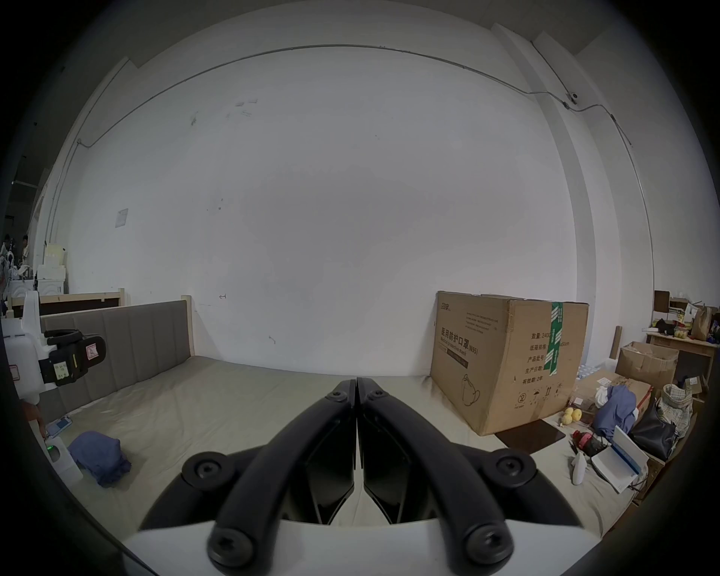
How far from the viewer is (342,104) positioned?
1.095m

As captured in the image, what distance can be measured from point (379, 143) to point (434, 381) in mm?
1429

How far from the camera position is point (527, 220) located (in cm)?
116.4

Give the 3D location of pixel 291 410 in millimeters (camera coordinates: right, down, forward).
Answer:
(-265, 471, 712)

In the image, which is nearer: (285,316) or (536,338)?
(536,338)

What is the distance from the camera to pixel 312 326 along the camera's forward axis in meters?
1.123

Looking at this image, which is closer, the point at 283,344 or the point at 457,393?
the point at 457,393

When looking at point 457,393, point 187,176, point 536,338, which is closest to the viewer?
point 536,338

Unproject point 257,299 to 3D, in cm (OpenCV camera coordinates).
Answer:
(-57.2, 6.1, 110.5)

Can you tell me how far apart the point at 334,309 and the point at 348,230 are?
429 millimetres

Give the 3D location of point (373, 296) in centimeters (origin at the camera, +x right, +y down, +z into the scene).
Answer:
(7.2, 4.0, 113.4)

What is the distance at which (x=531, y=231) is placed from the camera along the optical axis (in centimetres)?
116.8

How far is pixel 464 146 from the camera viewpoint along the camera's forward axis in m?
1.134

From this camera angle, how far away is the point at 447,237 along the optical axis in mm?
1143

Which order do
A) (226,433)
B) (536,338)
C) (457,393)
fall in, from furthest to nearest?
1. (457,393)
2. (536,338)
3. (226,433)

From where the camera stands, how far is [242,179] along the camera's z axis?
107.8 cm

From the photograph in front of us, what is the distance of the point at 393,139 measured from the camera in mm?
1117

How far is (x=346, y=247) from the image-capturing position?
3.680 feet

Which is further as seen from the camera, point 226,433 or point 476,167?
point 476,167

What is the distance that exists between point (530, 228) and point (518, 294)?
0.489 metres

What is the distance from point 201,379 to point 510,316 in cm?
131.3

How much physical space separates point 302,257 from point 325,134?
0.803m

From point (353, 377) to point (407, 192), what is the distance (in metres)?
1.089
